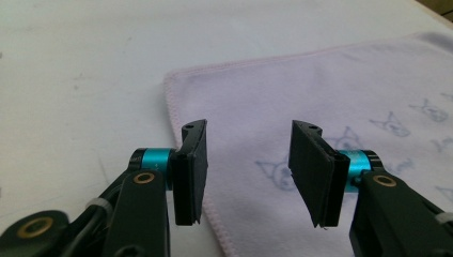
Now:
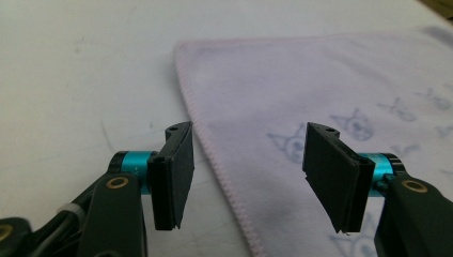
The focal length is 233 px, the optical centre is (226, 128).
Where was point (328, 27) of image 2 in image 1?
[320, 41]
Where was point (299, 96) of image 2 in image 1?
[289, 119]
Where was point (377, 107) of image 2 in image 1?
[369, 124]
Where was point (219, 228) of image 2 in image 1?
out of view
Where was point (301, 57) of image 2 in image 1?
[292, 76]
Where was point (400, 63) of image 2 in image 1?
[394, 74]
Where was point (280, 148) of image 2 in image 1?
[268, 175]
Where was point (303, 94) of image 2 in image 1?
[293, 116]
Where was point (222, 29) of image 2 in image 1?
[213, 53]
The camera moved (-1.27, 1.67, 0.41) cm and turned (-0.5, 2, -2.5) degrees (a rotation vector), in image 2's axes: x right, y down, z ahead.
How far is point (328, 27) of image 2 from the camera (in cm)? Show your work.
In image 1: (320, 41)
Lens distortion: small
With the camera's turn undone = (320, 41) rotated by (0.5, -2, 2.5) degrees = (315, 44)
Parallax in y = 44 − 27 = 17 px
Pixels from centre = 44 − 128 = -84 px
Depth = (focal length × move down − pixels from centre × move ahead) ÷ parallax = (233 × 1.67 − (-84) × 0.41) ÷ 17 = (389.11 − (-34.44)) ÷ 17 = 423.55 ÷ 17 = 24.9 cm
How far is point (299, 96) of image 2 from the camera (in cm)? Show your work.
In image 1: (289, 119)
Lens distortion: small
With the camera's turn undone = (289, 119) rotated by (0.5, -2, 2.5) degrees = (281, 120)
Parallax in y = 120 − 96 = 24 px
Pixels from centre = 120 − 128 = -8 px
Depth = (focal length × move down − pixels from centre × move ahead) ÷ parallax = (233 × 1.67 − (-8) × 0.41) ÷ 24 = (389.11 − (-3.28)) ÷ 24 = 392.39 ÷ 24 = 16.3 cm
